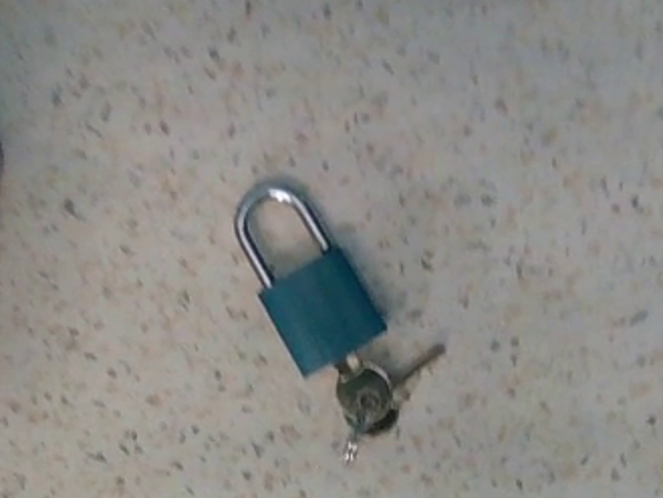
Tell me how much farther the gripper must advance to line up with the dark blue padlock.
[a] 2.4 in
[b] 1.6 in
[c] 3.5 in
[c] 3.5 in
How far is the dark blue padlock laterally from where the fingertips are?
Right: 0.5 in
